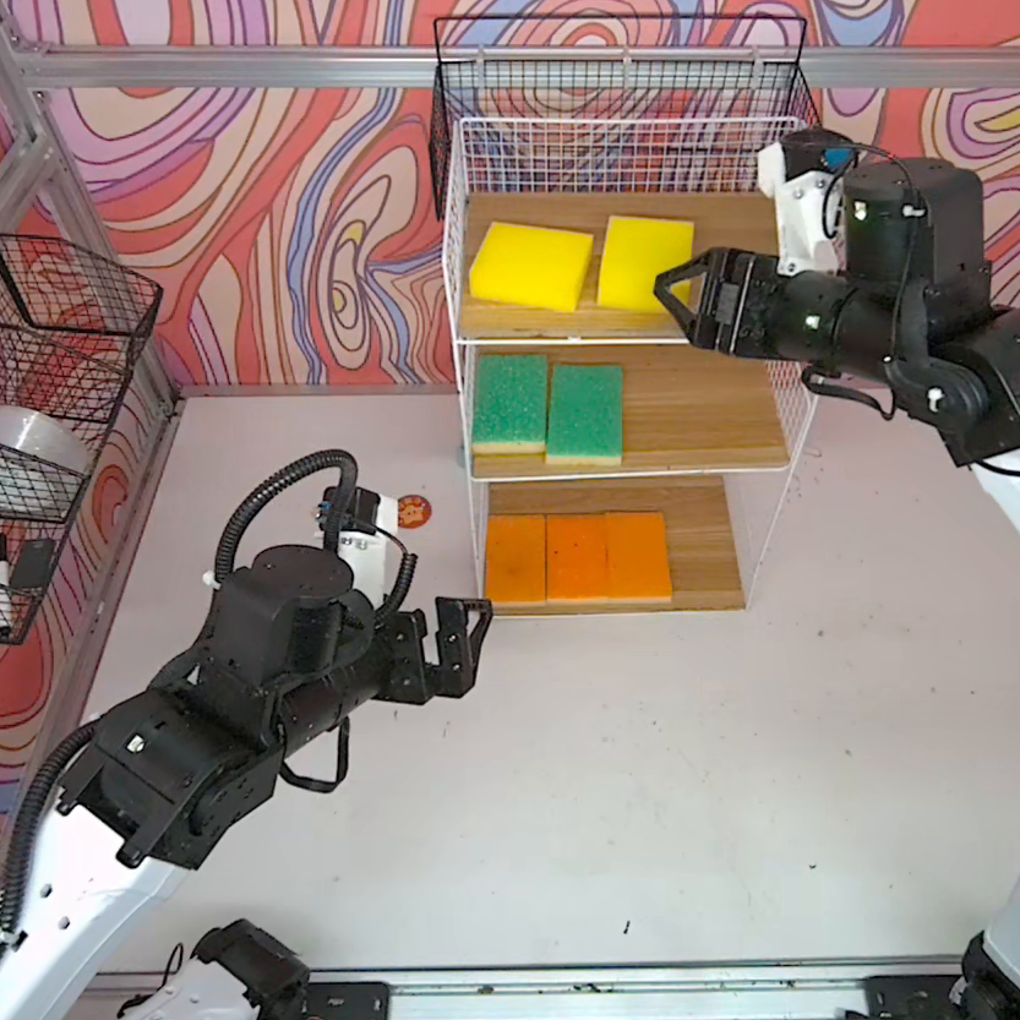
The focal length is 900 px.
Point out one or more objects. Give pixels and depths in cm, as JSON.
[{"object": "green sponge", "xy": [512, 402], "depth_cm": 85.2}, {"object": "yellow sponge near shelf", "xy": [514, 263], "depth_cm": 71.8}, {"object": "silver tape roll", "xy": [28, 446], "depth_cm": 73.4}]
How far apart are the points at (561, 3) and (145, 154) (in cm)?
48.9
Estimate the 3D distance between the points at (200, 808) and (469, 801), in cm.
49.0
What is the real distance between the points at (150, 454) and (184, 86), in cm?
49.2
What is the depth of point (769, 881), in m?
0.833
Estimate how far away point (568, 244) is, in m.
0.730
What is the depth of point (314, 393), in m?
1.273
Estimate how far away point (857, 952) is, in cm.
79.0
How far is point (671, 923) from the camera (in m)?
0.807
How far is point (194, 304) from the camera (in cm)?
116.8
